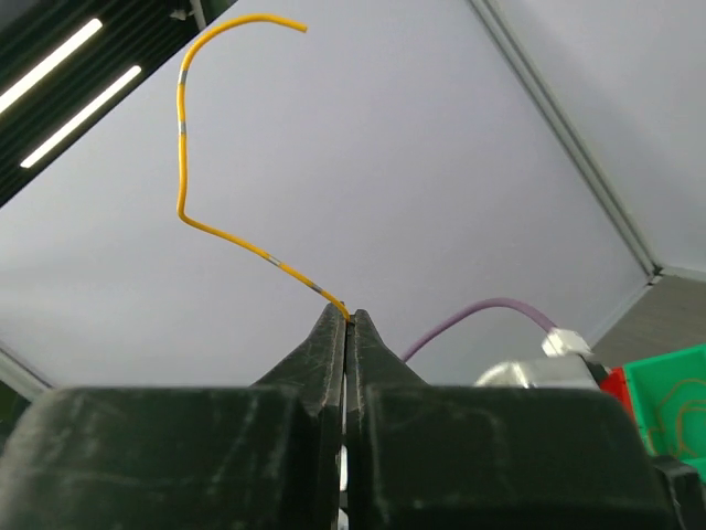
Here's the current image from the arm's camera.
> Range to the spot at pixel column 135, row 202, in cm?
73.8 centimetres
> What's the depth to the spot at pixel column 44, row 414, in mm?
33 millimetres
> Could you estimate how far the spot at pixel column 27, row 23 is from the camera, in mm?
2685 millimetres
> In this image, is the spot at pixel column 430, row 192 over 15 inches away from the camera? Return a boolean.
True
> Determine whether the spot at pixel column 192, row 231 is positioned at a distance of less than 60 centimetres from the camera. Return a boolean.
False
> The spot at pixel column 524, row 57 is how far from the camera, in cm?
81.3 centimetres
